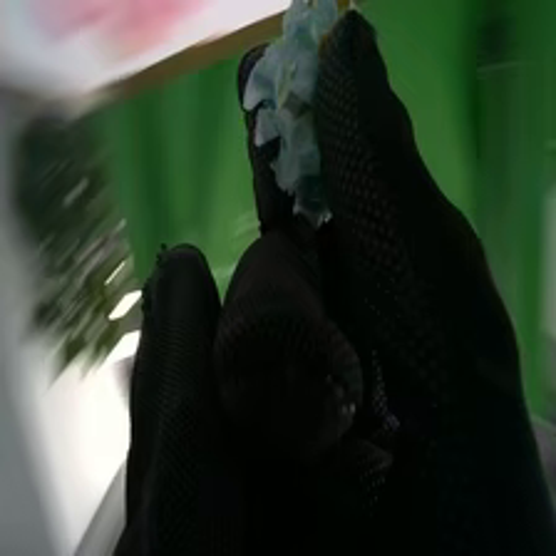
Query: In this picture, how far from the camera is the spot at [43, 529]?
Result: 2.41 m
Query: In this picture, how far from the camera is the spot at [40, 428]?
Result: 2.40 m
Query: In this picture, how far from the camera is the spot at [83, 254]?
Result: 2.57 m
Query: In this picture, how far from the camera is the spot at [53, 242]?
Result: 2.42 m
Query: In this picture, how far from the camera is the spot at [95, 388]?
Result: 2.90 m
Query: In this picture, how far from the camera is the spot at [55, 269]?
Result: 2.42 m
